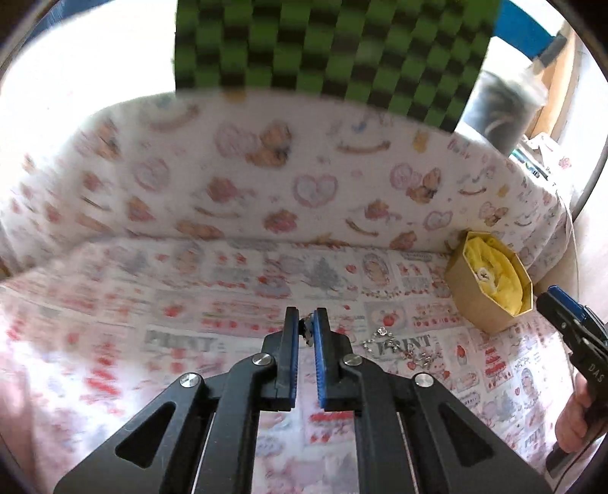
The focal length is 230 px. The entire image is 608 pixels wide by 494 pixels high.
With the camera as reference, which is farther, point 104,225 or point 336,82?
point 104,225

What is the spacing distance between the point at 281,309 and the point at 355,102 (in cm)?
15.0

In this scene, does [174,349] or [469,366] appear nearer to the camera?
[174,349]

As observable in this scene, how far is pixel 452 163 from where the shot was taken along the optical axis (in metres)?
0.157

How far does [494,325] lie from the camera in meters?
0.172

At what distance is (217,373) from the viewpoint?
132mm

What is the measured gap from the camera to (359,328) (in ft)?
0.574

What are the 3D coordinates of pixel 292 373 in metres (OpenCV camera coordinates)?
(-0.004, 0.043, 0.077)

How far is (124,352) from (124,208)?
0.409 feet

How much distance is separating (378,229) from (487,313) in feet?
0.475

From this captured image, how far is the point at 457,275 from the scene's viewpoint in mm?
208

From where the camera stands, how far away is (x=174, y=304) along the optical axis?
0.518 ft

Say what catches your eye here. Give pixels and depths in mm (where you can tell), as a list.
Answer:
- printed cloth (227,334): 151 mm
- silver chain (382,332)

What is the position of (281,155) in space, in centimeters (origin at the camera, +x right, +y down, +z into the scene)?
(-1.5, -6.8, 15.1)

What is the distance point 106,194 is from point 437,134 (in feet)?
0.917

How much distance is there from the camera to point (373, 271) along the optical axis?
21.6cm

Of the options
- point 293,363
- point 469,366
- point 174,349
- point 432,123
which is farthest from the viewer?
point 469,366

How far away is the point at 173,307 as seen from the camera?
15.6 cm
